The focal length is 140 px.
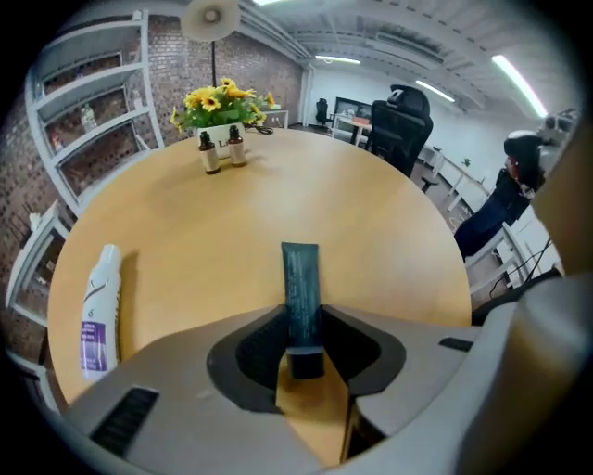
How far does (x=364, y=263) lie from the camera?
14.8cm

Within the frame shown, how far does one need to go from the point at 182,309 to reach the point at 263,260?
9.1 centimetres

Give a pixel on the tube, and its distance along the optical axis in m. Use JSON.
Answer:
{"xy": [300, 278], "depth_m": 0.111}

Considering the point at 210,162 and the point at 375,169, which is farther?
the point at 375,169

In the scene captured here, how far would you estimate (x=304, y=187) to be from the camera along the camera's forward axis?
0.235 meters

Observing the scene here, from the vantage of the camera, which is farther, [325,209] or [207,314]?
[325,209]

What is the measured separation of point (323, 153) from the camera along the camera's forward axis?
378 millimetres

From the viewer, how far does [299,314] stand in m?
0.099

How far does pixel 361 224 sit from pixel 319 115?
583.0 centimetres

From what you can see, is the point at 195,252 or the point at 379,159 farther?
the point at 379,159

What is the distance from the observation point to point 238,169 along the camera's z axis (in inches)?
10.32

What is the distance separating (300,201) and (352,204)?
3.40 inches

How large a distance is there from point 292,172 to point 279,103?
4.762 metres

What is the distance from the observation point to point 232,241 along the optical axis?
5.82 inches

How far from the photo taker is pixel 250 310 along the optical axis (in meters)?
0.106

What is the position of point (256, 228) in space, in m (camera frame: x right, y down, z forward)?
(-0.052, -0.005, 0.164)

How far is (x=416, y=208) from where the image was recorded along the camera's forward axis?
24.7cm

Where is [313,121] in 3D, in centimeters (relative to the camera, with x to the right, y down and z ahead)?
(54.6, -424.1, 450.4)

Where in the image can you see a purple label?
[94,346]
